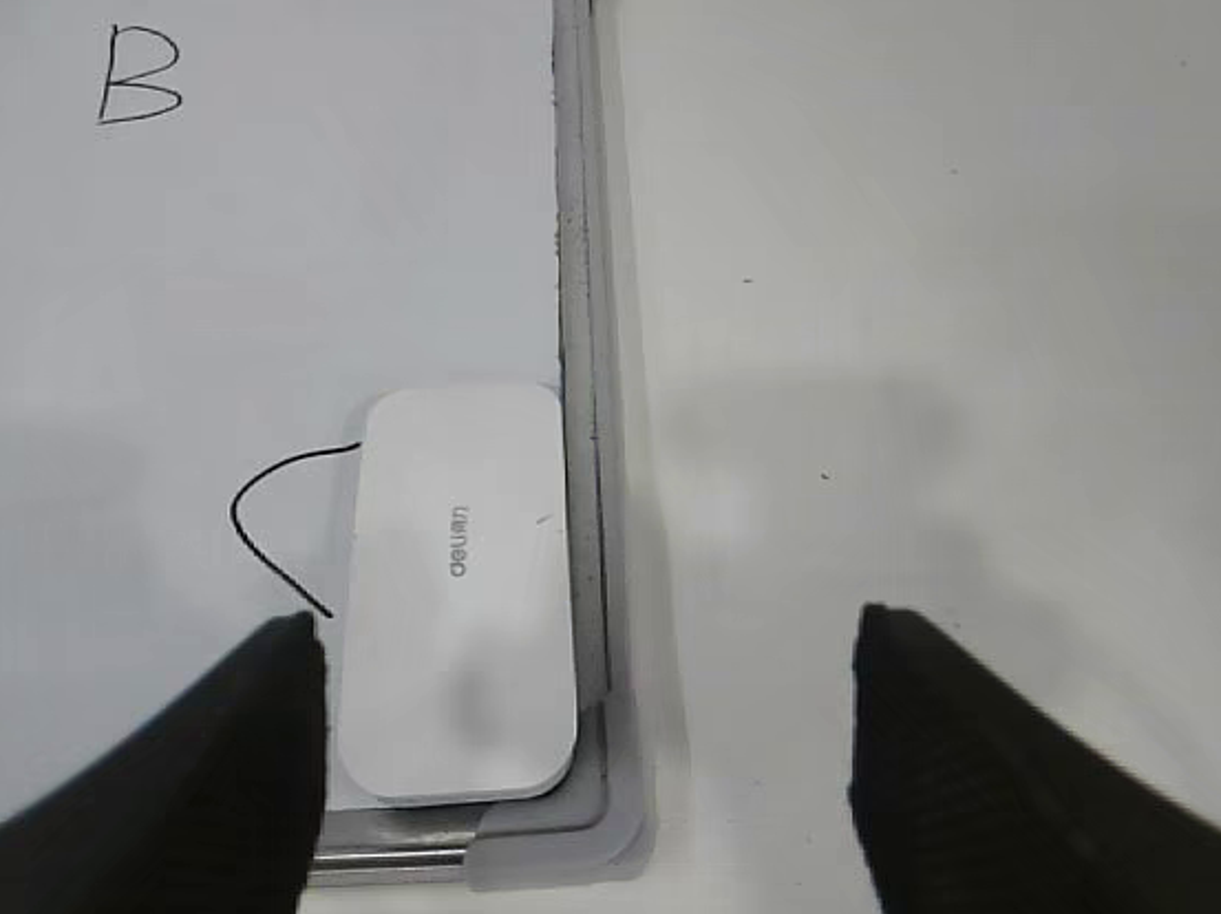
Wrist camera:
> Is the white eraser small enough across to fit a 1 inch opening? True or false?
False
